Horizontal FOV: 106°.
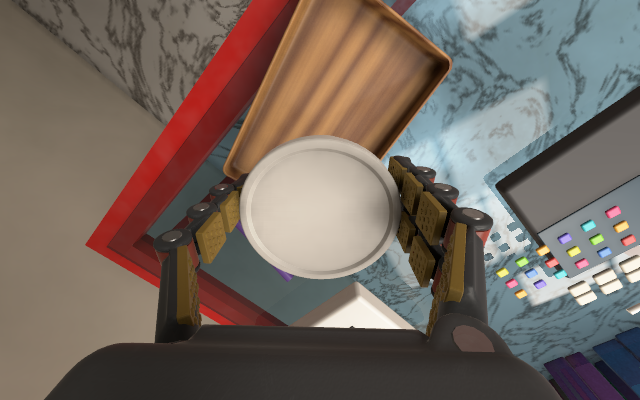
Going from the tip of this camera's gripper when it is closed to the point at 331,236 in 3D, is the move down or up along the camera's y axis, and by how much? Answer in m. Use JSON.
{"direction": "down", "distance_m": 0.030}

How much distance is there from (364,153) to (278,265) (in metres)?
0.10

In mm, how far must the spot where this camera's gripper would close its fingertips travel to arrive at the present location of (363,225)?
38

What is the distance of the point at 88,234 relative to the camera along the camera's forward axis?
2.340 feet

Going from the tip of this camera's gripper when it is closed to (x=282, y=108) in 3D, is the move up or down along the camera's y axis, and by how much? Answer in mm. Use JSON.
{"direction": "up", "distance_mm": 131}

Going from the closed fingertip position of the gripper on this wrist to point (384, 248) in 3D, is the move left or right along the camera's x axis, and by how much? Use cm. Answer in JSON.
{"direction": "right", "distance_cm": 4.2}

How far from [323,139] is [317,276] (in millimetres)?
97

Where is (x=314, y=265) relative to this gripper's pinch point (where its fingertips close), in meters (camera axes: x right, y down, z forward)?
(-0.004, 0.052, 0.000)

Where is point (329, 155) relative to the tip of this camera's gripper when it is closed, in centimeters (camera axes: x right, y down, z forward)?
(0.5, -1.9, -3.6)

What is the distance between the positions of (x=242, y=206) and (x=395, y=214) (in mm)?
93

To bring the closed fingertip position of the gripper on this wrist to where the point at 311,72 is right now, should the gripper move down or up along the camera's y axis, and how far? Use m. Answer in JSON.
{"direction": "up", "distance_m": 0.173}

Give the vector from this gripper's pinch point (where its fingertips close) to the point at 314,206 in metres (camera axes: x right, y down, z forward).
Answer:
(-0.004, 0.010, -0.021)

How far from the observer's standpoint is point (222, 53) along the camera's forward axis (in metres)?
0.34

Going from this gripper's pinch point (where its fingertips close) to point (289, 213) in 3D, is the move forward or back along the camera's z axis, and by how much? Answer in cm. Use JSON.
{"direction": "back", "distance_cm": 1.9}

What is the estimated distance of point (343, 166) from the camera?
0.14m

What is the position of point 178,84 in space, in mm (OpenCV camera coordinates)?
(-716, -584, 1224)

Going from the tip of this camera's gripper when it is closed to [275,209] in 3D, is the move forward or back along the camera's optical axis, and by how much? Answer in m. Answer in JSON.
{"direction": "back", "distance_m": 0.020}

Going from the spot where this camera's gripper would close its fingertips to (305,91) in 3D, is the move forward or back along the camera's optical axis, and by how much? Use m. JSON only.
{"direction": "forward", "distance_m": 0.182}

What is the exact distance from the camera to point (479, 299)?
65 millimetres

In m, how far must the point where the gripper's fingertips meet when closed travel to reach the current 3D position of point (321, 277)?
0.06
